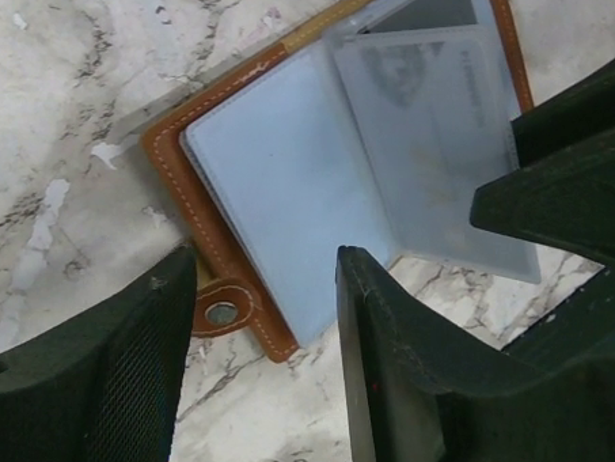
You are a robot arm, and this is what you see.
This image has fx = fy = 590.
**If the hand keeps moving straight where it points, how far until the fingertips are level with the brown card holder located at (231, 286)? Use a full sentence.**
The approach depth from the fingertips to the brown card holder located at (231, 286) is about 2.1 cm.

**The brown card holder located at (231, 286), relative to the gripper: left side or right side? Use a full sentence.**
Relative to the end effector, the brown card holder located at (231, 286) falls on the left.

